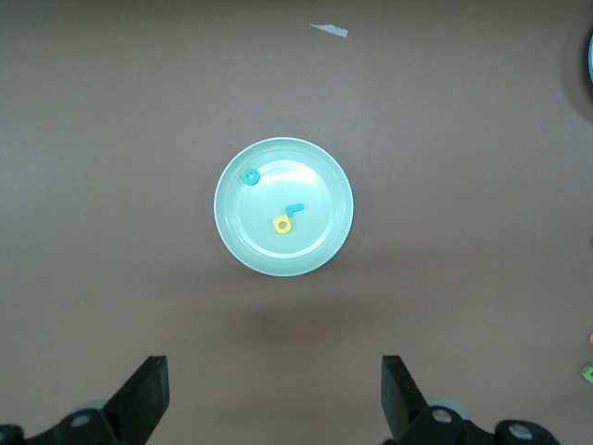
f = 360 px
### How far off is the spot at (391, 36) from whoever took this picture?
0.517 m

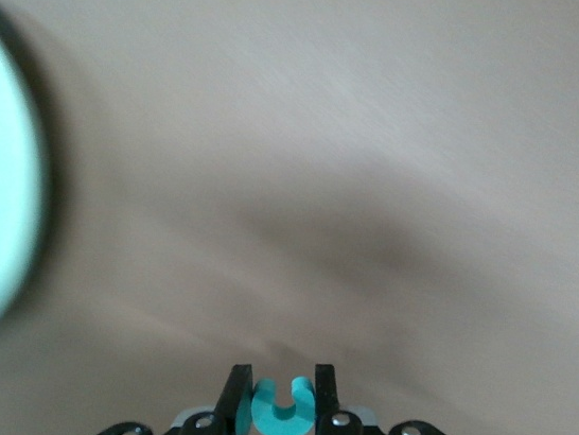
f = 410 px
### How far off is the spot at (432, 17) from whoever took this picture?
0.167 m

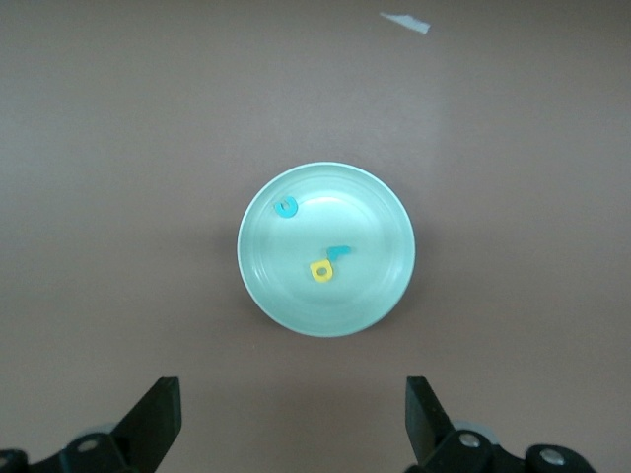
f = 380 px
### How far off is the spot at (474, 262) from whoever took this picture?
0.447 m

